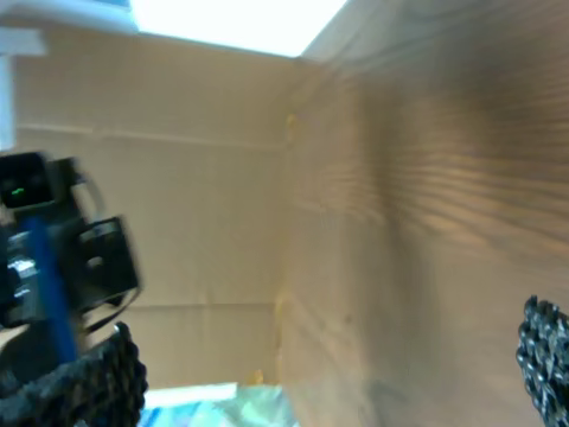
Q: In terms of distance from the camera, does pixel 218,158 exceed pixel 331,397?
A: yes
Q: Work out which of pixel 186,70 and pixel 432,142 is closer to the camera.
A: pixel 432,142
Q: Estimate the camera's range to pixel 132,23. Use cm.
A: 82.8 centimetres
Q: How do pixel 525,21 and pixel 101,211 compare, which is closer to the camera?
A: pixel 525,21
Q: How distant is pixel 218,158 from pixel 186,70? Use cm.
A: 20.3 centimetres
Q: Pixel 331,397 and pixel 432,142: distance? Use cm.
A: 44.5 centimetres
